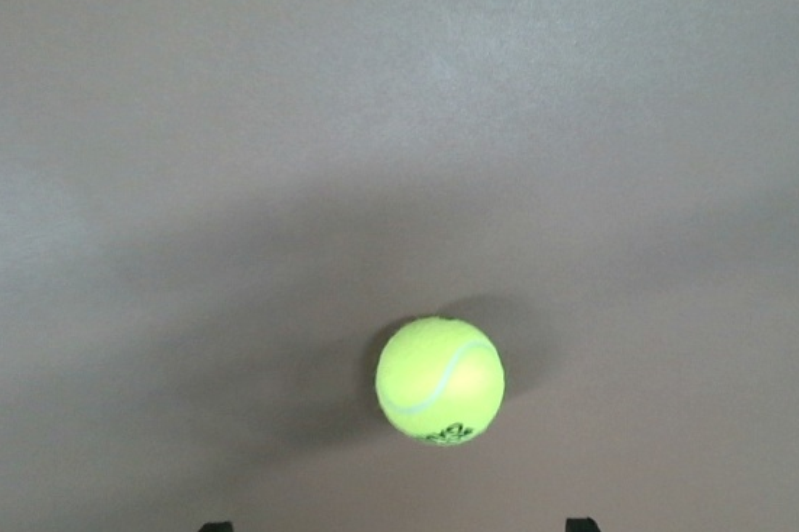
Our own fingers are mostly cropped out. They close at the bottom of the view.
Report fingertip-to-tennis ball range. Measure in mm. 120
